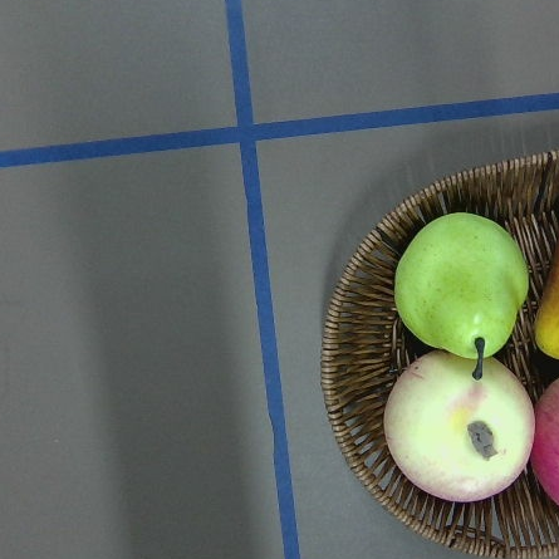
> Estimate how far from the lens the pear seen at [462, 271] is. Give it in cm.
29.1 centimeters.
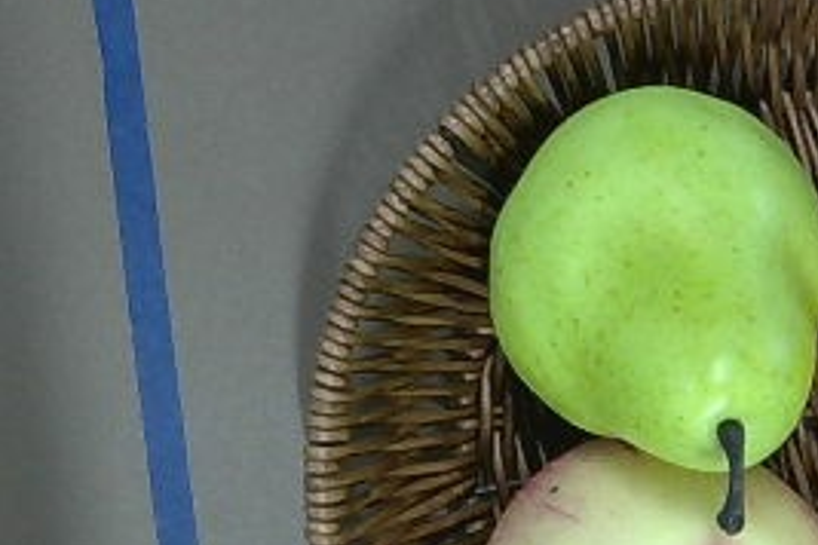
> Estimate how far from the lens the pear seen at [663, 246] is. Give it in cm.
27.7 centimeters.
